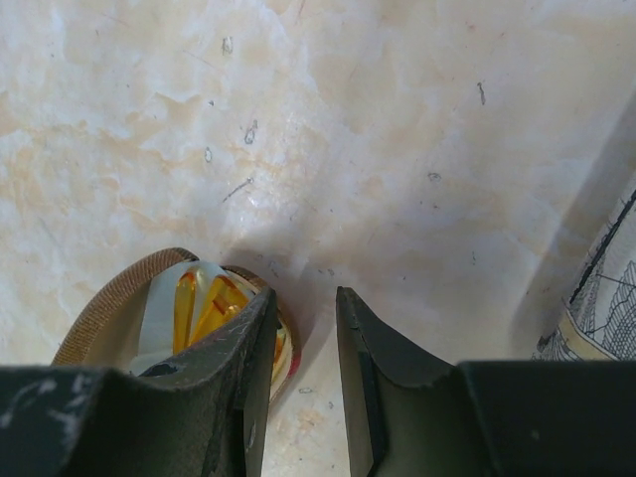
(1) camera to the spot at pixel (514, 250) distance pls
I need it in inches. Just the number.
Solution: 5.2
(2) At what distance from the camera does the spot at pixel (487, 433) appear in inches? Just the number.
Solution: 1.3
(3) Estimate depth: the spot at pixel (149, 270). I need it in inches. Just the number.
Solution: 5.6
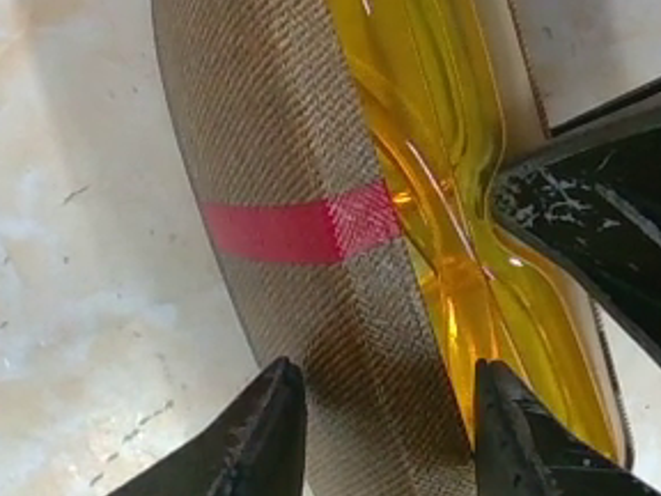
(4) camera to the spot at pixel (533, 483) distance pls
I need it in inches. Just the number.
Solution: 3.6
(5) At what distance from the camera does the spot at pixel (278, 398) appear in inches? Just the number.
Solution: 4.8
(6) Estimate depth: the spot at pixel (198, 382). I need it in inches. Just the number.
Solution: 8.1
